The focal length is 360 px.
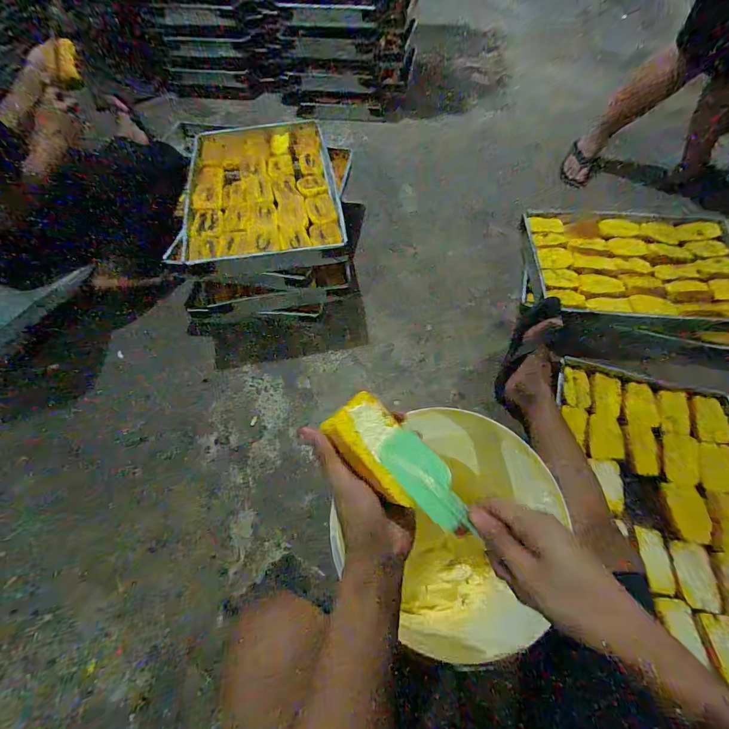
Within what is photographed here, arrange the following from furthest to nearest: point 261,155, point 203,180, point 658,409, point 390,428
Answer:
1. point 261,155
2. point 203,180
3. point 658,409
4. point 390,428

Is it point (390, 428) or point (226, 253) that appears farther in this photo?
point (226, 253)

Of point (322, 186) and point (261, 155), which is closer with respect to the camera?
point (322, 186)

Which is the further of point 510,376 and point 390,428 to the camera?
point 510,376

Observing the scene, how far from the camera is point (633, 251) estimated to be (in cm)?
112.6

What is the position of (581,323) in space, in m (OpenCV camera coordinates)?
(0.577, -0.109, 0.948)

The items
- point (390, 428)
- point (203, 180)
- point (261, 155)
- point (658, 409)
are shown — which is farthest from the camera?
point (261, 155)

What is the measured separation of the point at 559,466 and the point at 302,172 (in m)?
1.110

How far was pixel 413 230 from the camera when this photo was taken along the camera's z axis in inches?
53.13

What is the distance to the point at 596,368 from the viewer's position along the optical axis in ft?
3.074

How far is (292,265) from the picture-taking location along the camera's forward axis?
97.5cm

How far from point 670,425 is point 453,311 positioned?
62.5 cm

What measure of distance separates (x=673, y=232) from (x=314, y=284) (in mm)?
1200

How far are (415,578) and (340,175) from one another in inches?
48.88

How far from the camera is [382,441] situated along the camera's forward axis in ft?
1.094

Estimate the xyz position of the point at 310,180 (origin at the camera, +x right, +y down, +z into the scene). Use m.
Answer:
(-0.165, -0.562, 1.087)

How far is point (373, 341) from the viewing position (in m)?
1.095

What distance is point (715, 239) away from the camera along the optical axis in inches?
43.60

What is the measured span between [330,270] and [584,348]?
2.391 ft

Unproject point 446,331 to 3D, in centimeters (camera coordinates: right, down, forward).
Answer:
(24.9, -10.1, 108.7)

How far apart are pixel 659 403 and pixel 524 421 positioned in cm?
35.0

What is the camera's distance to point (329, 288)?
1020mm

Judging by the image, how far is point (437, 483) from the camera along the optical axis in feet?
1.078
